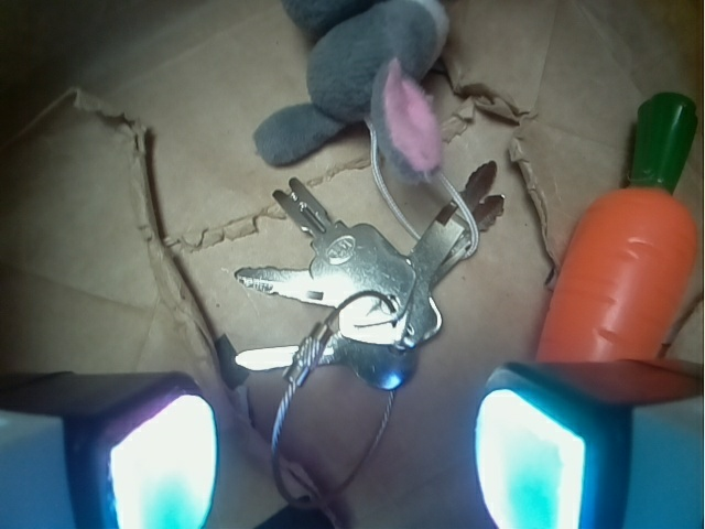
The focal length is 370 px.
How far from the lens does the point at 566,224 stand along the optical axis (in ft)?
0.343

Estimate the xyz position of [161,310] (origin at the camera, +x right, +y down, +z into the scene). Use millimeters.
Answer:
(-50, 11, 103)

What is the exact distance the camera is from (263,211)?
4.27 inches

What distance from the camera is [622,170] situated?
0.346ft

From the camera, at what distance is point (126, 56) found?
11.2 centimetres

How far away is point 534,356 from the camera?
3.99 inches

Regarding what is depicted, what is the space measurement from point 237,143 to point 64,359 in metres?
0.083

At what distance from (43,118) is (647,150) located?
0.183m

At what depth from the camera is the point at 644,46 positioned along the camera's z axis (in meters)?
0.102

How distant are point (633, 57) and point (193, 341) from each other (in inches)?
6.38

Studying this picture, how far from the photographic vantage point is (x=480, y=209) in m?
0.107

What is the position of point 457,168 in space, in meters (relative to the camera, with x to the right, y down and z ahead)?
(0.037, -0.031, 0.109)

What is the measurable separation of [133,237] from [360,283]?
6.8cm

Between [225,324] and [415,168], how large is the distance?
0.067 meters

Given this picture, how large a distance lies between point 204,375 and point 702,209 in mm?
156

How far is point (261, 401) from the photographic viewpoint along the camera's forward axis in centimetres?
10.0

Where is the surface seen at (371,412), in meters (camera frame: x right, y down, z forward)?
(0.010, 0.040, 0.100)

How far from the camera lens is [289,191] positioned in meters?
0.109
